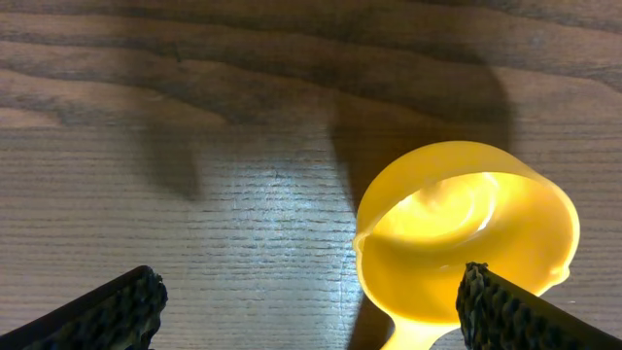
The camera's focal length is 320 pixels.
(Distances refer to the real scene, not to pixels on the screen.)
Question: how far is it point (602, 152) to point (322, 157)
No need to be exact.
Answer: roughly 11 centimeters

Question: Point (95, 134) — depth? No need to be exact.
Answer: roughly 12 centimeters

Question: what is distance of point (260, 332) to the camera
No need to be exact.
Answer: roughly 15 centimeters

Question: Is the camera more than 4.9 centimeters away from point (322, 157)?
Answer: yes

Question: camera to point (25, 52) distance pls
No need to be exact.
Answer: roughly 11 centimeters

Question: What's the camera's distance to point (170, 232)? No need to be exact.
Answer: roughly 13 centimeters

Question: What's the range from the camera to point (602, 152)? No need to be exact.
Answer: roughly 12 centimeters

